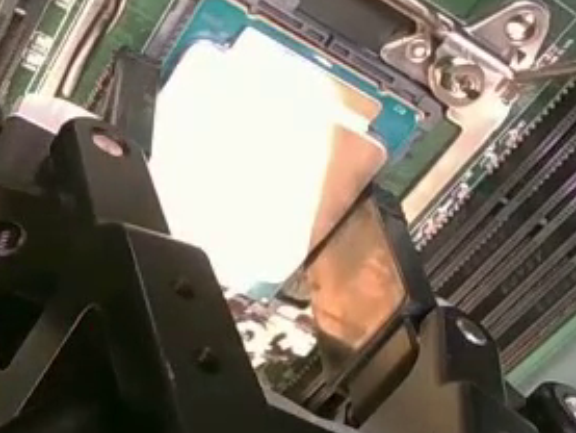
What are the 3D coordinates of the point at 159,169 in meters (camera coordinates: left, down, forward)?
(0.023, -0.008, 0.142)

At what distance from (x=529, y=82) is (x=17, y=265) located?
9.5cm

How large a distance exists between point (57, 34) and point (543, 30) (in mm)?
84

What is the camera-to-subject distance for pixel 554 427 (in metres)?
0.116

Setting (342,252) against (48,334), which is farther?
(342,252)

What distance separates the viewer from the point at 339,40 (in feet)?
0.461

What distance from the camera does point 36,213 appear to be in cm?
10.0

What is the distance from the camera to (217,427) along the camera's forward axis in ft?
0.238

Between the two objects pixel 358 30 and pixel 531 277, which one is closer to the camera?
pixel 358 30

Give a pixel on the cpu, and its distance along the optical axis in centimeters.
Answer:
(258,148), 14.5 centimeters

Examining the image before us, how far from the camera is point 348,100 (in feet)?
0.470

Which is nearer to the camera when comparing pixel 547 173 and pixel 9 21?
pixel 9 21

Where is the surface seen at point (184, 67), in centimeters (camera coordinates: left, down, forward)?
(1.7, -2.5, 13.5)

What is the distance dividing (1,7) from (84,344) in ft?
0.236

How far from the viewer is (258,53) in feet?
0.445

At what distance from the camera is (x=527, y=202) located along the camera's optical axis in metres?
0.165

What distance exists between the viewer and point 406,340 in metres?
0.125

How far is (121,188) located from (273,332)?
80 mm
